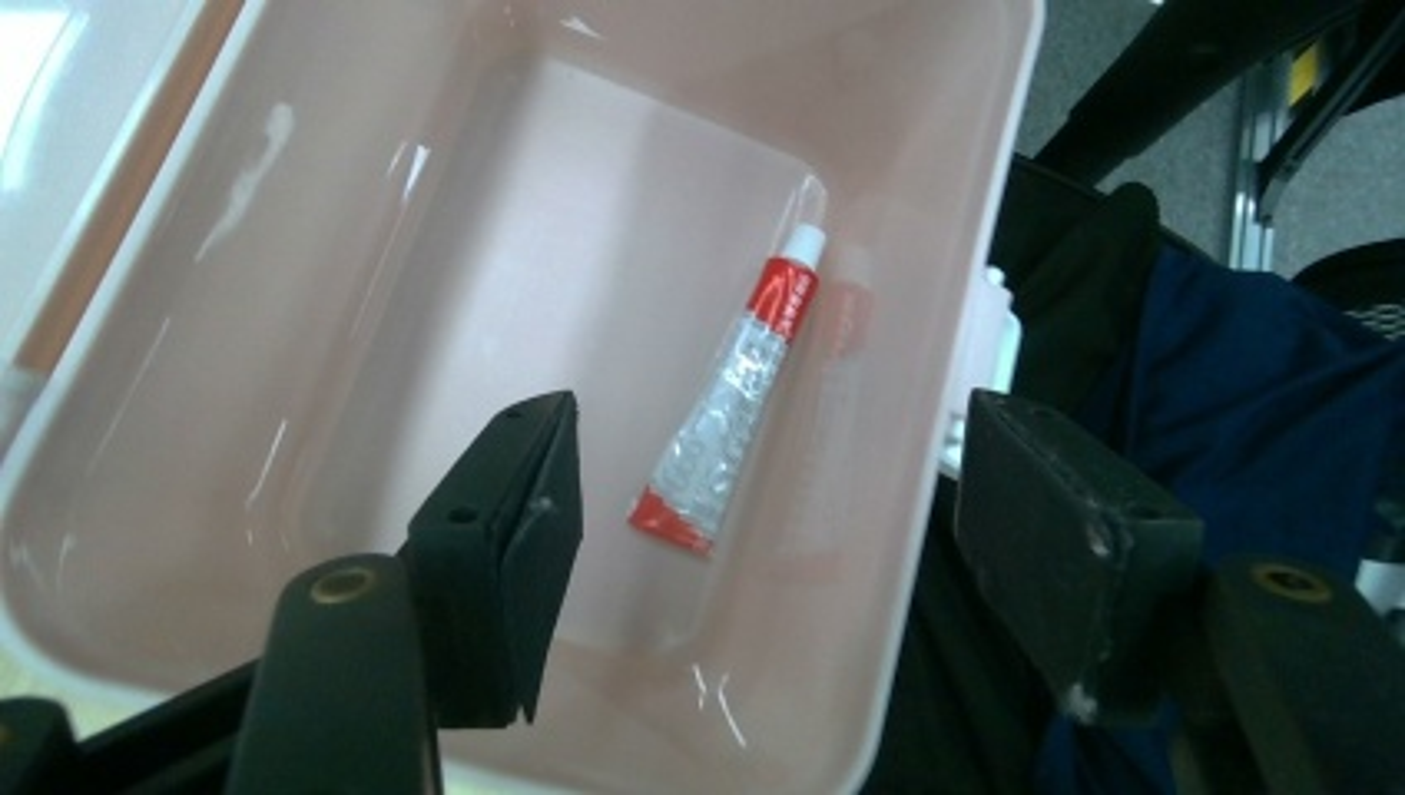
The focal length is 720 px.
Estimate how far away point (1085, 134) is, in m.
0.53
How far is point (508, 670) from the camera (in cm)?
7.3
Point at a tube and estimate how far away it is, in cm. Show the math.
Pixel: (680, 505)
Edge pixels: (668, 538), (789, 237)
Size in the image = sqrt((789 - 668)^2 + (538 - 237)^2) = 324 px
Physical size ≈ 12.1 cm
Distance from the camera = focal length * physical size / size in the image = 720 * 12.1 / 324 = 26.9 cm
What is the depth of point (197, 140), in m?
0.14
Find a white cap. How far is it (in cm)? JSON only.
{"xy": [803, 250], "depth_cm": 27.1}
